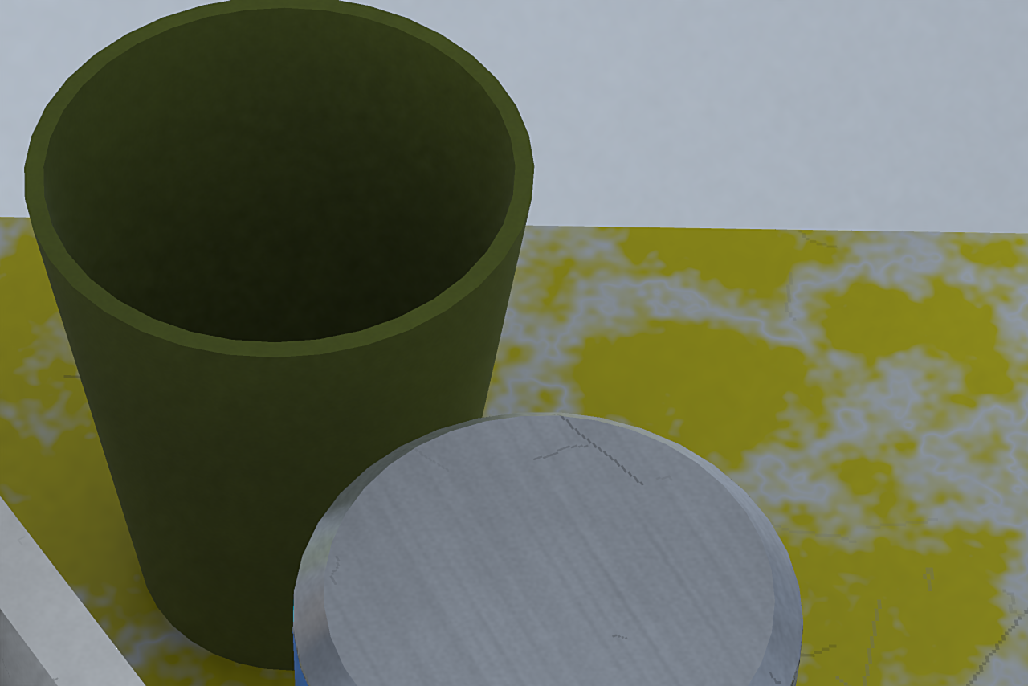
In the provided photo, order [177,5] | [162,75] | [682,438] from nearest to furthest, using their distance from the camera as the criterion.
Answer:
1. [162,75]
2. [682,438]
3. [177,5]

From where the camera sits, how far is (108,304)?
46.0 centimetres

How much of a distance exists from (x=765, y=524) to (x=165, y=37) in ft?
0.494

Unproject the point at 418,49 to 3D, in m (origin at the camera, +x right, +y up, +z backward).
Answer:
(-0.016, 0.048, -0.502)

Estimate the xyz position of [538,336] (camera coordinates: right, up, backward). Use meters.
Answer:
(0.005, 0.001, -0.587)

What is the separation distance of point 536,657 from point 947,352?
0.219 m

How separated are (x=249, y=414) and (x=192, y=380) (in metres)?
0.011

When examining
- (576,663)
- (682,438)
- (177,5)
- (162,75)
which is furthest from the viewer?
(177,5)

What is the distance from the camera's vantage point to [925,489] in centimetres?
56.4

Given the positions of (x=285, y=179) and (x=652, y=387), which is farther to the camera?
(x=652, y=387)

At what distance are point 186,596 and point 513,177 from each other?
98mm

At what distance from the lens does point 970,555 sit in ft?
1.819

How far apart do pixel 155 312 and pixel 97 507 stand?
1.76 inches

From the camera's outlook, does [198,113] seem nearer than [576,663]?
No

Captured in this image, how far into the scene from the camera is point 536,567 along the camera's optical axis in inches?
15.60

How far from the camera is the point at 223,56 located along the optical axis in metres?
0.509

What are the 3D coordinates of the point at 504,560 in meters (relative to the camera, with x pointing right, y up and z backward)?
(-0.001, -0.028, -0.397)

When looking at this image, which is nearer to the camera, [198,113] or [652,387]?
[198,113]

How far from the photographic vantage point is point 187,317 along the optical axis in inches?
21.23

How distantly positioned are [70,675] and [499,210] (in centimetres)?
13.7

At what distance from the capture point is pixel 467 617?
0.391 meters

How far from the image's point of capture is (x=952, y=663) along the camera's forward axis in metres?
0.538

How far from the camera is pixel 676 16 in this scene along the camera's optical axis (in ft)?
5.109
